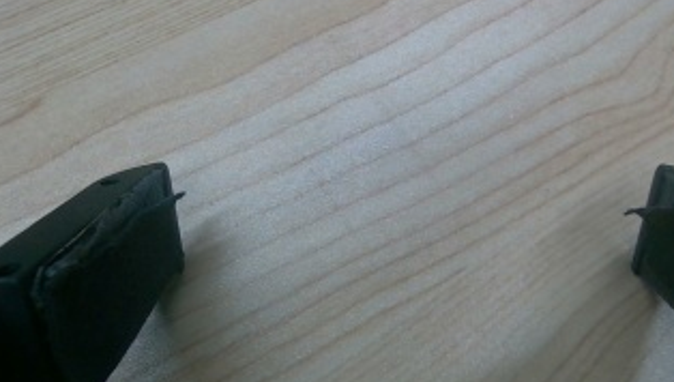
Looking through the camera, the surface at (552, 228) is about 10 centimetres away.
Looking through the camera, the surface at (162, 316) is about 10 centimetres away.
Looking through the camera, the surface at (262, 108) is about 11 centimetres away.
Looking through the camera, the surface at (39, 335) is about 6 centimetres away.
